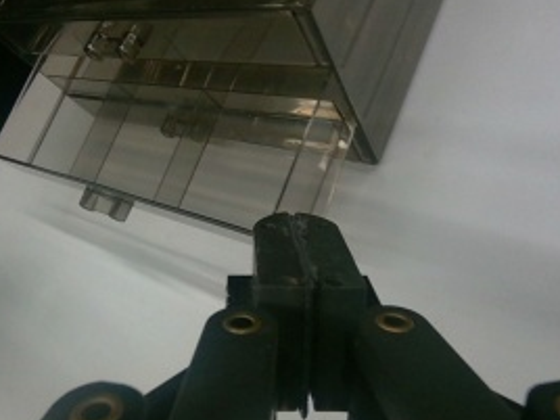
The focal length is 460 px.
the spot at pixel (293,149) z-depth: 25.6 centimetres
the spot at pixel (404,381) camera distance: 5.9 centimetres
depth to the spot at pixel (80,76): 29.2 centimetres
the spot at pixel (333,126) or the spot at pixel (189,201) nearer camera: the spot at pixel (333,126)
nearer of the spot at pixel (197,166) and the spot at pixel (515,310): the spot at pixel (515,310)
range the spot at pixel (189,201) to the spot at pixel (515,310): 17.9 centimetres
